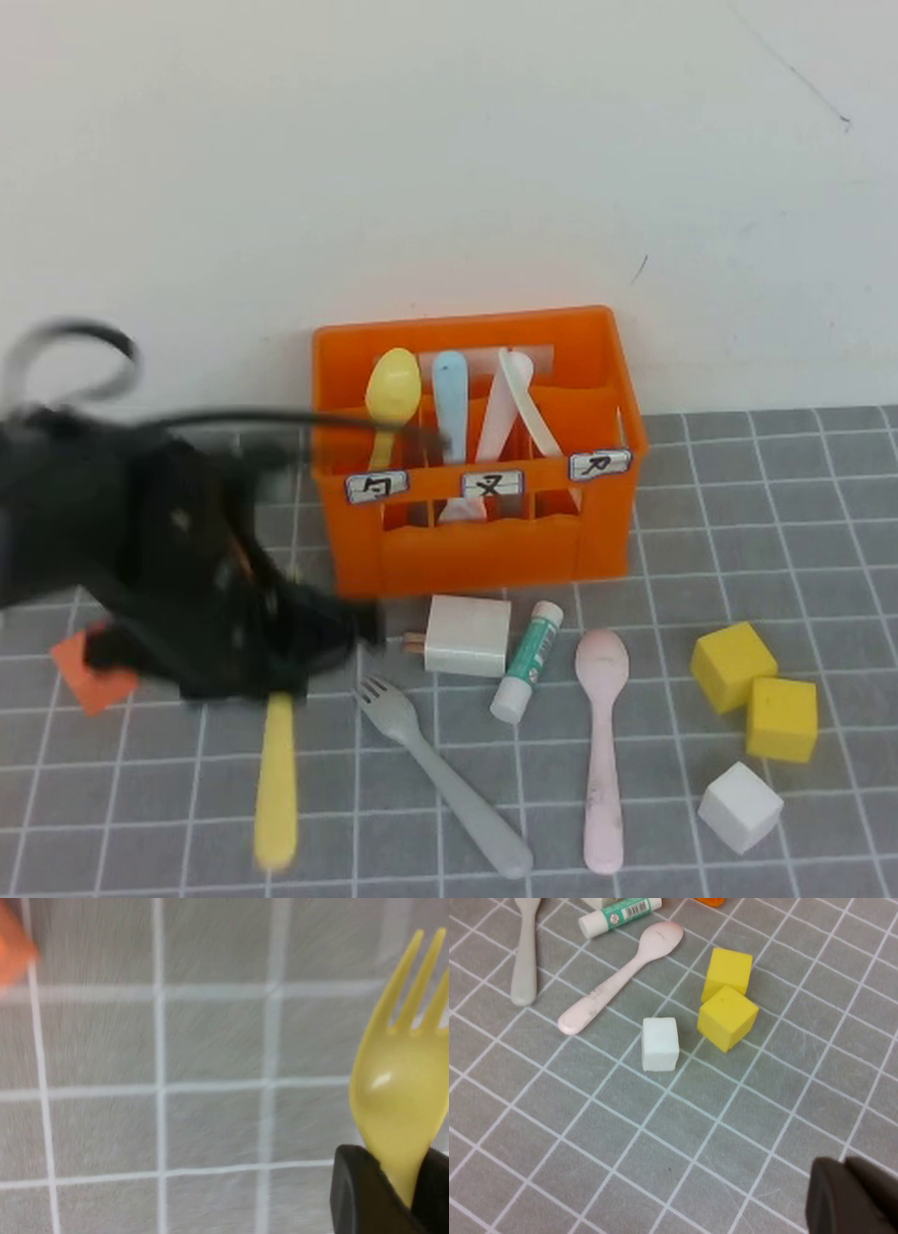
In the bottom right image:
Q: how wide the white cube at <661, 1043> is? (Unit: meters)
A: 0.029
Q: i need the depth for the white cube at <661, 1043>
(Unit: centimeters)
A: 33.5
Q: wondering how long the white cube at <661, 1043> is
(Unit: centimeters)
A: 4.6
